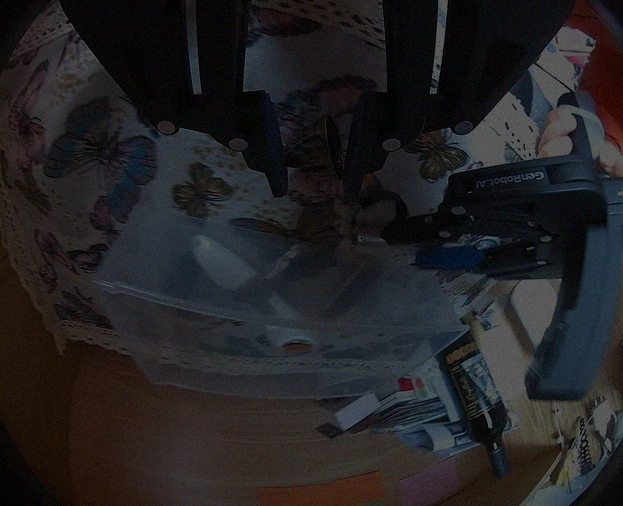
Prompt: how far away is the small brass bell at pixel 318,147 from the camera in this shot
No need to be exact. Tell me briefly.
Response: About 4 inches from the camera.

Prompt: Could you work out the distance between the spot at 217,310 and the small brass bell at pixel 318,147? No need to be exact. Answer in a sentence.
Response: I get 4 inches.

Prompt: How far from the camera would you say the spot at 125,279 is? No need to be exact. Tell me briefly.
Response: About 3 inches.

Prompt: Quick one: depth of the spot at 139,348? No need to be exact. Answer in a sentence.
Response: The depth is 5 inches.

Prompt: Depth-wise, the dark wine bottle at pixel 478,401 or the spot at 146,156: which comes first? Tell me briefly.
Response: The spot at 146,156.

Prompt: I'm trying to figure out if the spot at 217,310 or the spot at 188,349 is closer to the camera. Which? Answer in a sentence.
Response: It's the spot at 217,310.

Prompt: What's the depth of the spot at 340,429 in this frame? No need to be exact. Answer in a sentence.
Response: It's about 11 inches away.

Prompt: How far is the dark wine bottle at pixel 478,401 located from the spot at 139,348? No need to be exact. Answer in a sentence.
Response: It comes to 15 inches.

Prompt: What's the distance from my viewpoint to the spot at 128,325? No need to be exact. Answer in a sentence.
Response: That's 4 inches.

